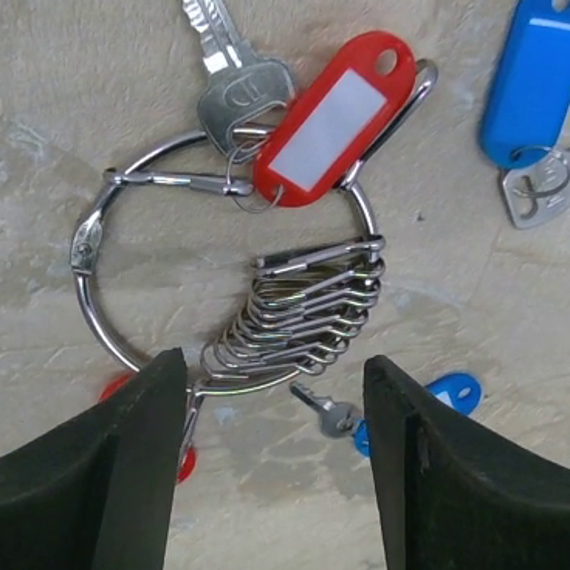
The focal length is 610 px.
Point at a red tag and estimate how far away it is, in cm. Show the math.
Location: (364, 85)
Opposite edges: (266, 199), (403, 42)
Apparent span = √((403 - 266)² + (199 - 42)²) = 208 px
Physical span ≈ 4.9 cm
Distance from the camera = focal length × physical span / apparent span = 610 × 4.9 / 208 = 14.4 cm
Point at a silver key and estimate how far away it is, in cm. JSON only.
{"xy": [250, 82], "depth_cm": 14.5}
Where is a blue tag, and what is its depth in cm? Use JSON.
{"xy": [545, 50], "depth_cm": 15.2}
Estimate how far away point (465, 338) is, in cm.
20.4
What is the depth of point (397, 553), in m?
0.11
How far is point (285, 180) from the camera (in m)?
0.15
